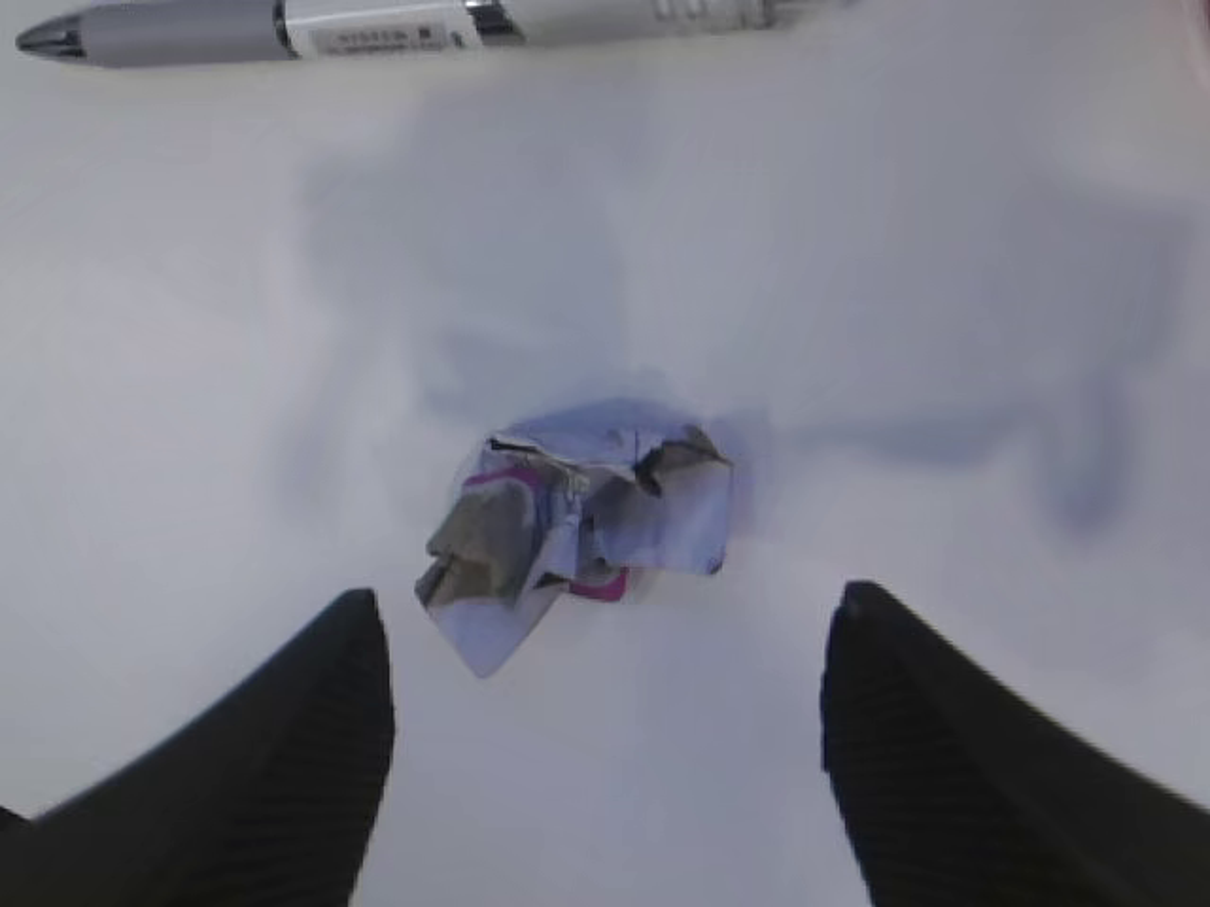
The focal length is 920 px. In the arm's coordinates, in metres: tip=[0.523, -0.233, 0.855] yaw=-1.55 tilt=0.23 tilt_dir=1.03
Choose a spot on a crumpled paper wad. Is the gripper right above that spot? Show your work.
Crumpled paper wad: pixel (570, 531)
Where the gripper would land: (639, 496)
Offset right in the image ≈ -0.011 m
Offset up in the image ≈ -0.005 m
Image right, in the arm's axes = (cos(yaw), sin(yaw)) = (cos(-1.55), sin(-1.55)) = (0.021, -1.000)
Image up, in the arm's axes = (-sin(yaw), cos(yaw)) = (1.000, 0.021)
Move = offset right × image right + offset up × image up = -0.011 × (0.021, -1.000) + (-0.005) × (1.000, 0.021) = (-0.005, 0.011) m
Goal = tip + move = (0.523, -0.233) + (-0.005, 0.011) = (0.518, -0.222) m
Distance to move = √((-0.005)² + 0.011²) = 0.012 m
Lined up (within 0.02 m)? 0.012 < 0.02, so yes
